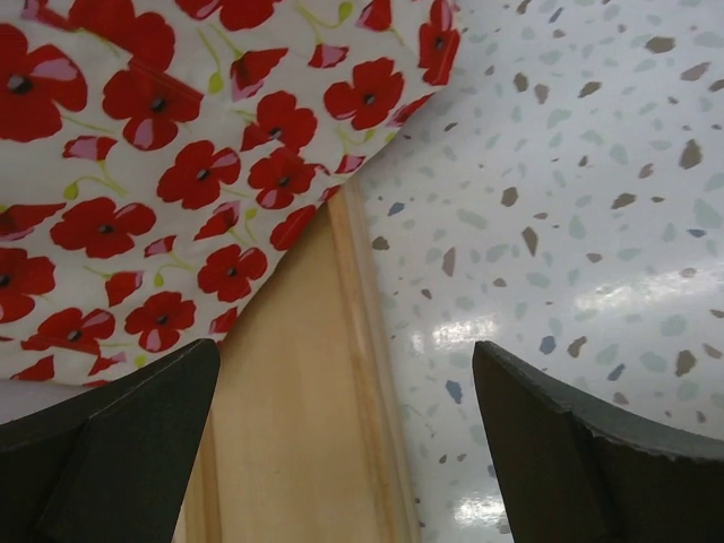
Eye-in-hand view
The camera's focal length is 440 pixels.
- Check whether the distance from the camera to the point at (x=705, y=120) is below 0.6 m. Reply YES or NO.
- YES.
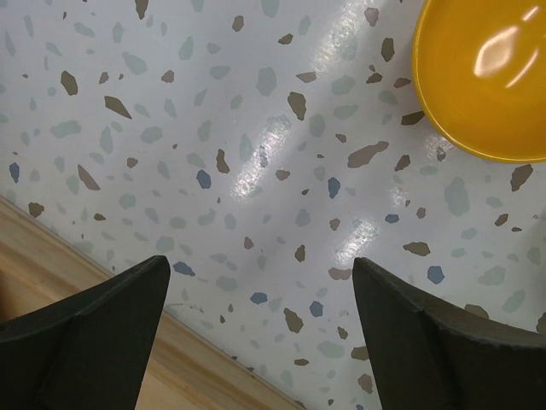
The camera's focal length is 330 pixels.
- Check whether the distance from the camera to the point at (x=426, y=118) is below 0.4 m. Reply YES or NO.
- YES.
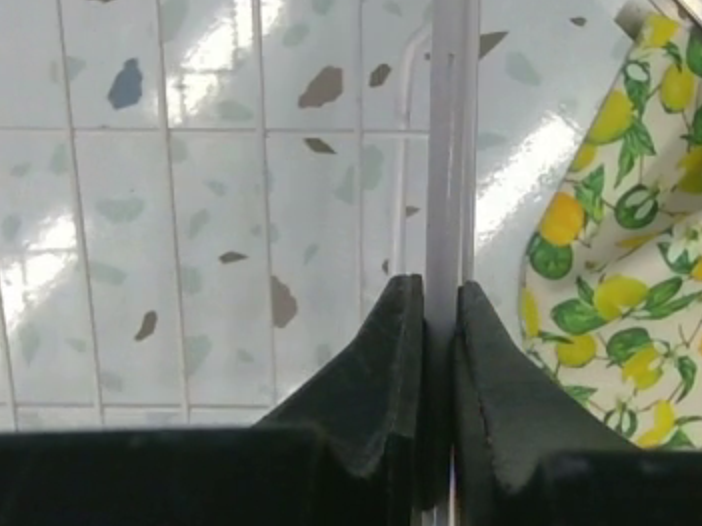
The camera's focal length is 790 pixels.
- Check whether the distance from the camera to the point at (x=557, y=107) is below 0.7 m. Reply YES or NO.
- YES.
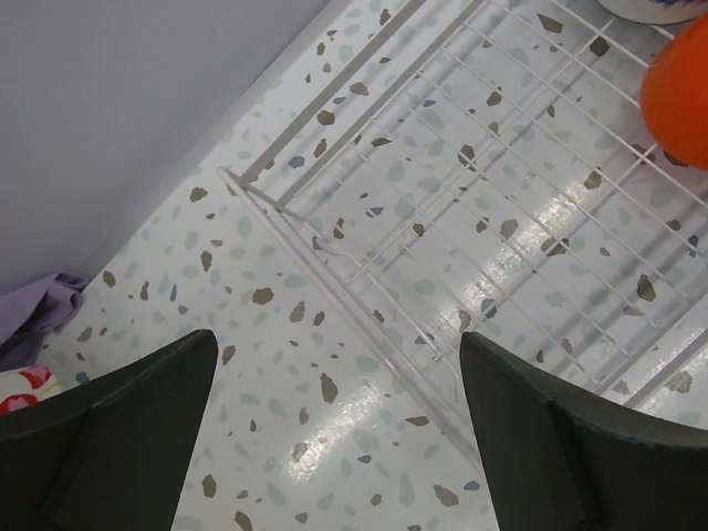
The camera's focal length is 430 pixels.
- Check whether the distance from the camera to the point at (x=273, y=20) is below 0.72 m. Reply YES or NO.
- YES.
